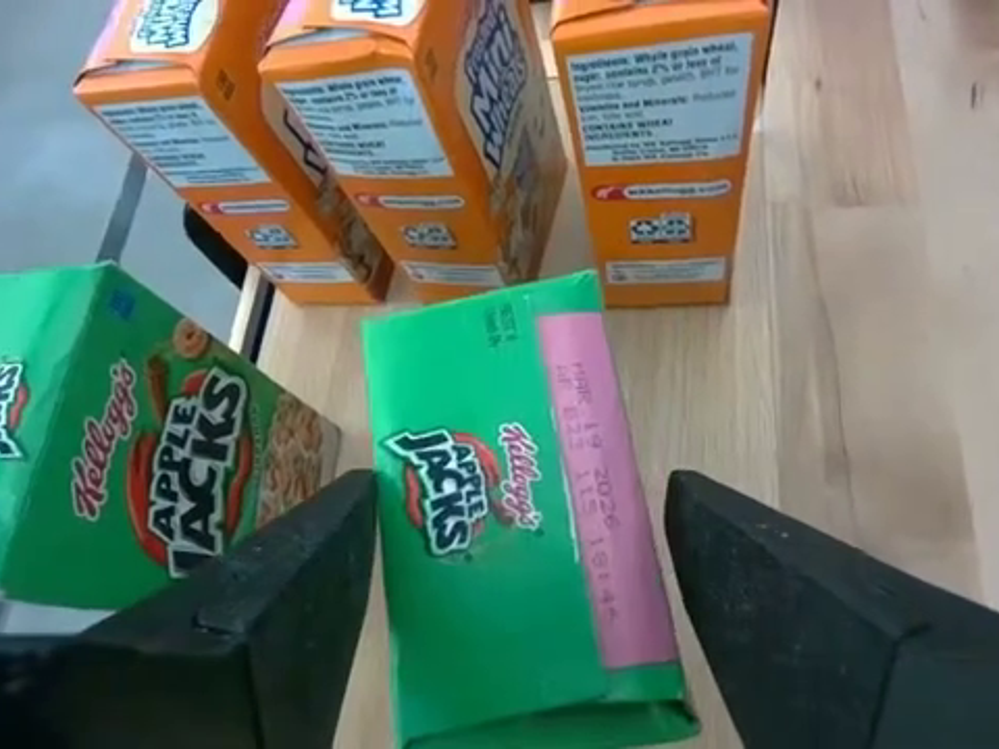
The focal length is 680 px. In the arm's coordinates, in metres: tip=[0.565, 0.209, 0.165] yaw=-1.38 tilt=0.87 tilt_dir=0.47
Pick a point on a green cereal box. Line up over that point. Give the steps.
Green cereal box: pixel (519, 523)
Where the gripper would land: (523, 498)
Gap right in the image ≈ 0.001 m
Gap up in the image ≈ -0.006 m
Image right, in the arm's axes = (cos(yaw), sin(yaw)) = (cos(-1.38), sin(-1.38)) = (0.190, -0.982)
Image up, in the arm's axes = (-sin(yaw), cos(yaw)) = (0.982, 0.190)
Move = gap right * image right + gap up * image up = 0.001 * (0.190, -0.982) + (-0.006) * (0.982, 0.190) = (-0.006, -0.002) m
Goal = tip + move = (0.565, 0.209) + (-0.006, -0.002) = (0.559, 0.207) m
Length of the move = sqrt((-0.006)^2 + (-0.002)^2) = 0.006 m
Lined up already (within 0.02 m)? 0.006 < 0.02, so yes
